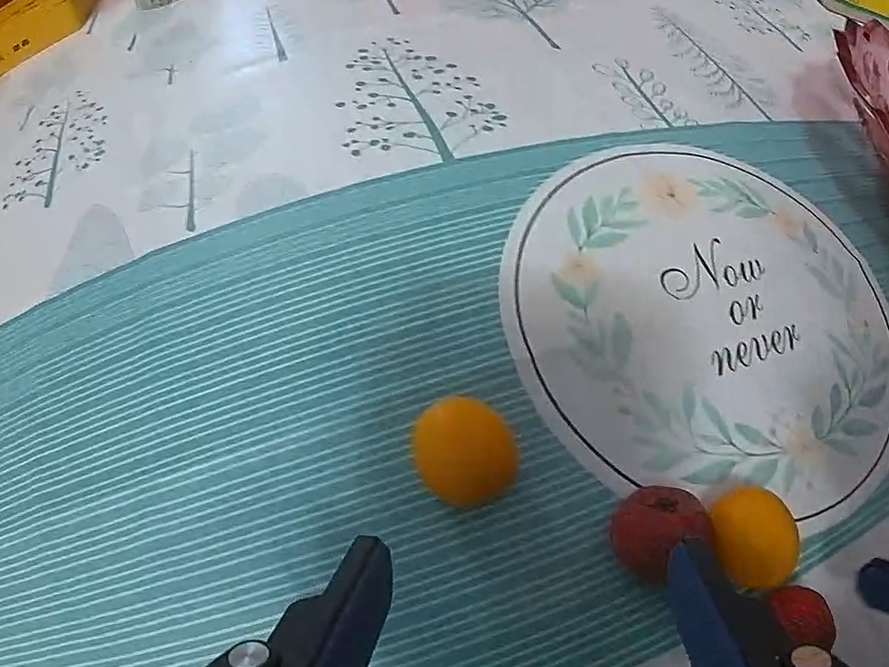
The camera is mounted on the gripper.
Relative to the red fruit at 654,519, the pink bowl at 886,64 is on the right in the image.
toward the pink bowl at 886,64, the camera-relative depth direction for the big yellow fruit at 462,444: farther
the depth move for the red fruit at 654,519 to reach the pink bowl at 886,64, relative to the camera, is farther
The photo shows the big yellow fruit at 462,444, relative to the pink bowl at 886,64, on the left.
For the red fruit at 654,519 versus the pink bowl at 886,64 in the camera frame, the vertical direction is down.
